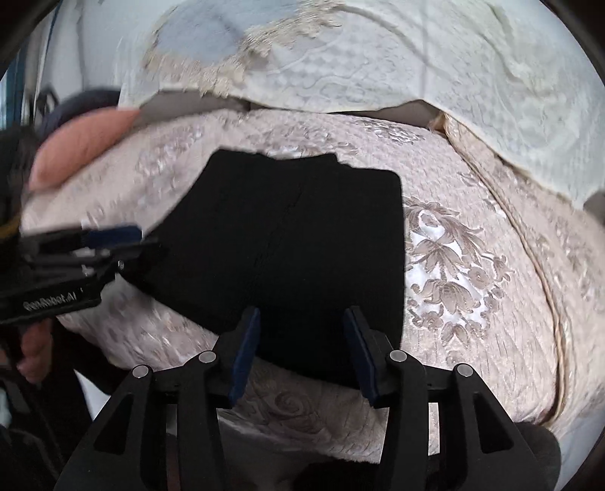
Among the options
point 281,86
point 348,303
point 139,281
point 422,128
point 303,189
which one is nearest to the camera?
point 348,303

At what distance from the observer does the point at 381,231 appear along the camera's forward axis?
17.7 cm

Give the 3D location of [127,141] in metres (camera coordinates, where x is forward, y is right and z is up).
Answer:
(0.505, -0.532, 0.345)

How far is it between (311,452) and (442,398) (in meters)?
0.10

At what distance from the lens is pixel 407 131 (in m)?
0.41

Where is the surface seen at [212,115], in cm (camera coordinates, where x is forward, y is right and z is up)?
(56.0, -25.8, 40.7)

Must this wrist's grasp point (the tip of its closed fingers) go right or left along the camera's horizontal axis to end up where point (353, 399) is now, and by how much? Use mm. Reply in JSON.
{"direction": "right", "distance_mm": 30}

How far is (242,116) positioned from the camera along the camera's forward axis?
20.73 inches

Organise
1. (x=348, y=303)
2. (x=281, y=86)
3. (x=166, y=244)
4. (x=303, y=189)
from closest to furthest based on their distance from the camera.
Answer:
1. (x=348, y=303)
2. (x=166, y=244)
3. (x=303, y=189)
4. (x=281, y=86)

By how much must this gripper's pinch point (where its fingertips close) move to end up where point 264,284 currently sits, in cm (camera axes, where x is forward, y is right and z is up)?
(2.5, -2.5, 1.6)

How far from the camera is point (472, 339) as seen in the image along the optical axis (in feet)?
0.40

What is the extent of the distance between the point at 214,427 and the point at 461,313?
0.17m

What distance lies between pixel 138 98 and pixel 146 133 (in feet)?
0.89

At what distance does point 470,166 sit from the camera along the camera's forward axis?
0.31m

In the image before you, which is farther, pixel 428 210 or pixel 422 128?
pixel 422 128

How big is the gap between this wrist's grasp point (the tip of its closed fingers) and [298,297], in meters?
0.02

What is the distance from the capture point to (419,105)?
1.332 ft

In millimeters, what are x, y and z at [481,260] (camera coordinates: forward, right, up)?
(168, 167, -6)

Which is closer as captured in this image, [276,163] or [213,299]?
[213,299]

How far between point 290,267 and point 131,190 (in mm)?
352

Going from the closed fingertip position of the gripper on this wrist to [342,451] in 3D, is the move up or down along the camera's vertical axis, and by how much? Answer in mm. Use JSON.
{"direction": "down", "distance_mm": 88}

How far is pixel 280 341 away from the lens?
0.13 metres

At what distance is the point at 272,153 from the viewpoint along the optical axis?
31.9 cm

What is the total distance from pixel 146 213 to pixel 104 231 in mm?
95

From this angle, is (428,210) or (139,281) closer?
(139,281)

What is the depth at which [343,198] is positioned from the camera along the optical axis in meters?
0.20

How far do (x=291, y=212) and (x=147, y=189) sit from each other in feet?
0.79
